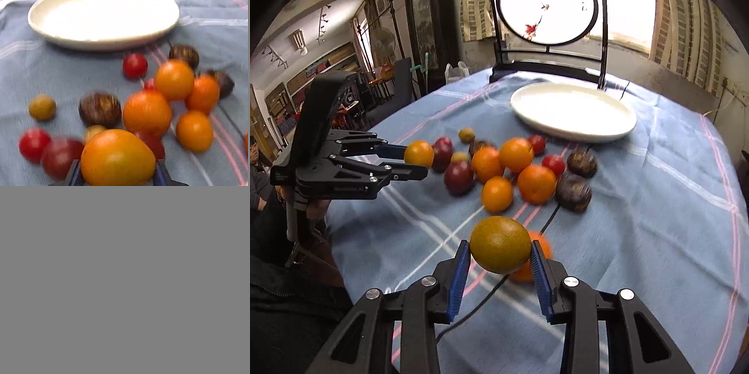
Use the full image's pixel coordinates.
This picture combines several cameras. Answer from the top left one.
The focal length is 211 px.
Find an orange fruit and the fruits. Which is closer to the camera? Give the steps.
Orange fruit: pixel (117, 161), depth ≈ 10.1 cm
Fruits: pixel (174, 81), depth ≈ 18.3 cm
Comparison: 10.1 < 18.3
Answer: orange fruit
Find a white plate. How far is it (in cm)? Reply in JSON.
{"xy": [103, 18], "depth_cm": 34.0}
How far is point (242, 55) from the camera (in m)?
0.296
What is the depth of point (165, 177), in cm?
10.1
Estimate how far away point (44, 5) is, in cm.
34.1
